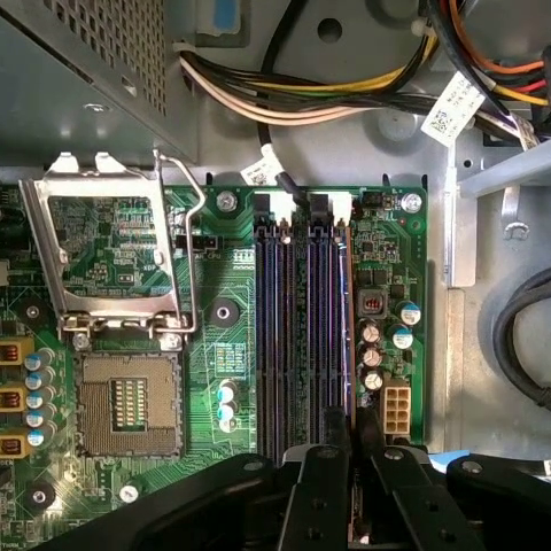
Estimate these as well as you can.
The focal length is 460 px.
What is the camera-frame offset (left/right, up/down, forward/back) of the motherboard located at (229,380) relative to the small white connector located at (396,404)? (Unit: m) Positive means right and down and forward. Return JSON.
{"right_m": -0.07, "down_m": -0.01, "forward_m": 0.01}

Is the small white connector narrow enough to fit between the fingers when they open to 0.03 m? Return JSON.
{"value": true}

